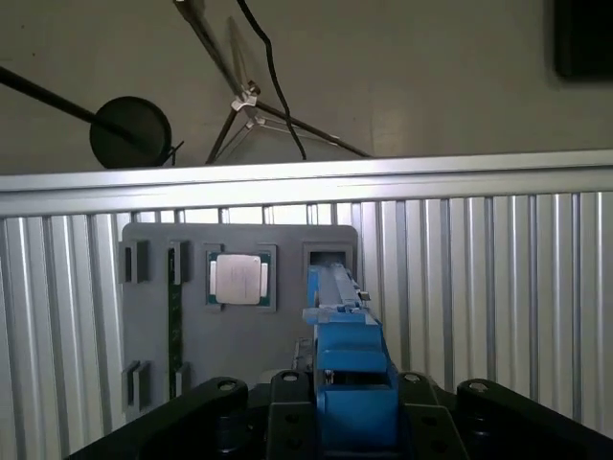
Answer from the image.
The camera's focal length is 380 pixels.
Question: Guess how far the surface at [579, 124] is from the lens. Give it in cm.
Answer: It's 114.3 centimetres away.

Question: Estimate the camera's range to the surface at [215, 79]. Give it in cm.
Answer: That's 111.9 centimetres.

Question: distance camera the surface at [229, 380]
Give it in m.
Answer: Roughly 0.109 metres.

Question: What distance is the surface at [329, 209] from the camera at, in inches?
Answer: Roughly 13.4 inches from the viewpoint.

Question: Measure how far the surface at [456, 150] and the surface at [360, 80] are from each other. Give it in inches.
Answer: I get 14.1 inches.

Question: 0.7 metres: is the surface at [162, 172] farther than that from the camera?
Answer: No.

